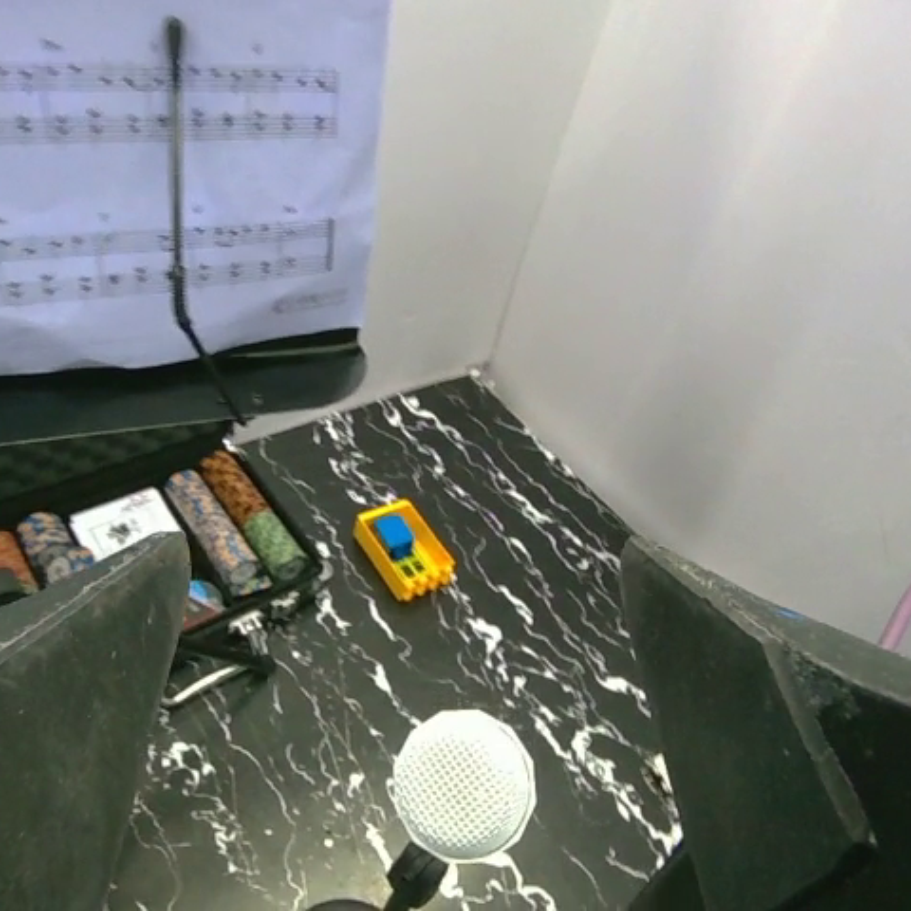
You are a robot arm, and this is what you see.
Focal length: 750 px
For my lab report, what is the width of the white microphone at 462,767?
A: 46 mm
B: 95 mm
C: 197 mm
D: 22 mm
A
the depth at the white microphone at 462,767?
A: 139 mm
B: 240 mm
B
